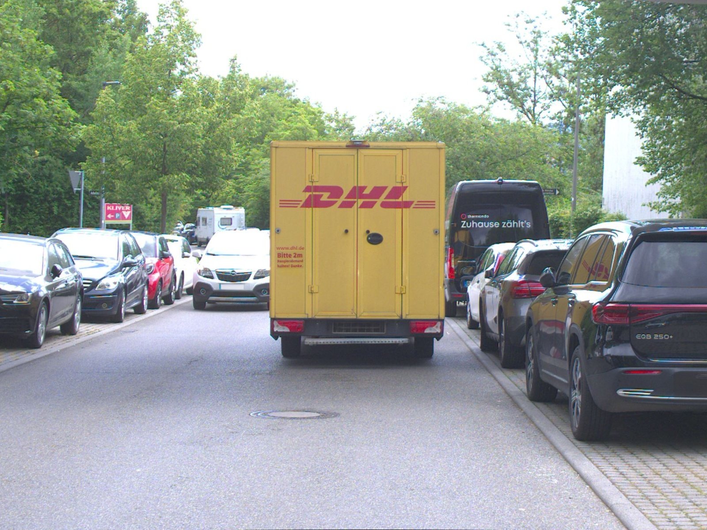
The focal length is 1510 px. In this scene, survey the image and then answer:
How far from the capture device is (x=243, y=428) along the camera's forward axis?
40.6ft

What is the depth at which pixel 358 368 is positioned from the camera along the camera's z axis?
18.3m

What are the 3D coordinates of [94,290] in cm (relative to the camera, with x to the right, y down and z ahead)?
(-399, 40, 2336)

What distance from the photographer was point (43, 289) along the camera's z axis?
1998 cm

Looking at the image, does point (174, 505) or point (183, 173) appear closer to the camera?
point (174, 505)

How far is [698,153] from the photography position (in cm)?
2897

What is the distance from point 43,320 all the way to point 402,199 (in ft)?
17.6

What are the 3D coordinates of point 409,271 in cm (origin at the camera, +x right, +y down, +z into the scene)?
(66, 8, 1761)

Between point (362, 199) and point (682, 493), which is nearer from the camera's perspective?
point (682, 493)

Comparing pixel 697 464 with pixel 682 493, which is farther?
pixel 697 464

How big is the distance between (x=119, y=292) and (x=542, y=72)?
5604 cm

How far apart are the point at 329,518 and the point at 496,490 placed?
1.47 meters

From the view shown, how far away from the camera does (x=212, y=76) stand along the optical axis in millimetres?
41048

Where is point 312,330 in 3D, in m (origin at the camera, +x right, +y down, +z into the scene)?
(-0.48, 0.75, 17.61)

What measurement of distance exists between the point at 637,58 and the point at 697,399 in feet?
60.0

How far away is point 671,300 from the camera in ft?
34.3

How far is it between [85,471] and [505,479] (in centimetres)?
278

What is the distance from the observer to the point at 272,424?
12.6 m

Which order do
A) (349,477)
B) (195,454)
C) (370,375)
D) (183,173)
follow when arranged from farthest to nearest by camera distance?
(183,173)
(370,375)
(195,454)
(349,477)

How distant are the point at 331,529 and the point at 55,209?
178 ft

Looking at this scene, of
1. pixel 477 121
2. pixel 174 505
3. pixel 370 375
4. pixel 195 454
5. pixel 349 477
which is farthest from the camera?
pixel 477 121

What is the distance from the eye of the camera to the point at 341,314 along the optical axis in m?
17.6

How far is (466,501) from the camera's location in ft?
29.4
